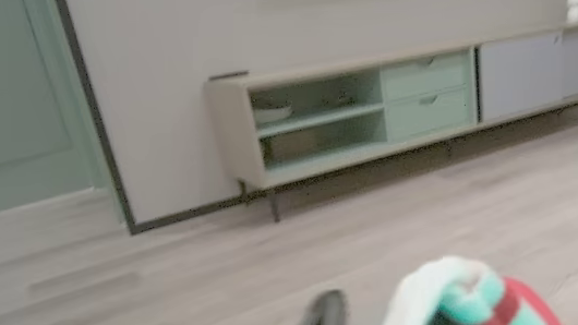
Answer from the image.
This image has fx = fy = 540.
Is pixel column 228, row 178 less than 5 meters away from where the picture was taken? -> Yes
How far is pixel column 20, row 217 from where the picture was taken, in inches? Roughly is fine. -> About 111 inches
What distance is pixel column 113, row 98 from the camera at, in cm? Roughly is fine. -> About 210 centimeters
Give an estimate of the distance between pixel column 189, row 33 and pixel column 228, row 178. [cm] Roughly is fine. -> About 56 centimeters
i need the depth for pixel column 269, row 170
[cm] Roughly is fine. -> About 202 centimeters
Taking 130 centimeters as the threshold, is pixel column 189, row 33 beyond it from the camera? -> Yes
